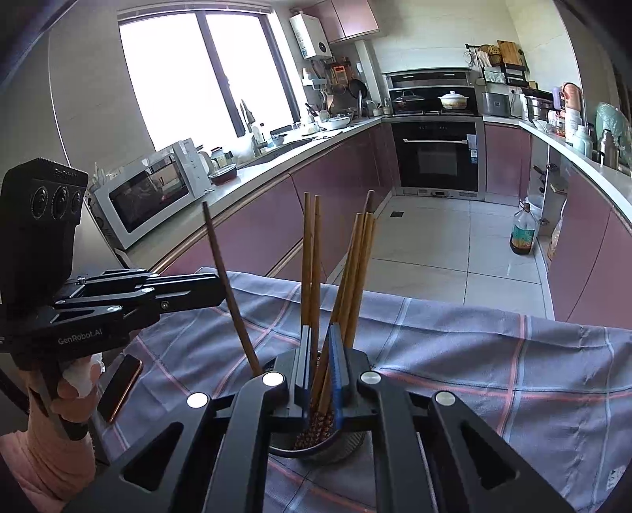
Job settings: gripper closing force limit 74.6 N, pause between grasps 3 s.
1. nearer the camera? the microwave at (150, 189) or the holder at (348, 444)
holder
2. Say the depth of pixel (262, 154). Use centimeters. Just the number.
144.0
3. Give me the depth of pixel (254, 326). Use centimeters. Just the number.
35.9
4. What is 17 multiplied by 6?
102
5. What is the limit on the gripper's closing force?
The closing force limit is 74.6 N.
6. Depth ordering question: the oven at (439, 156) in front of the dark chopstick at (229, 292) relative to the camera?
no
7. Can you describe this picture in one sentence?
Black gripper jaws reach towards wooden chopsticks in a holder on a checked cloth, in a kitchen with purple cabinets, while a person holds another black device at the left.
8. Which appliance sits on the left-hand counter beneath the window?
Microwave
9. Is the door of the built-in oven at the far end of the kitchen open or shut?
Shut
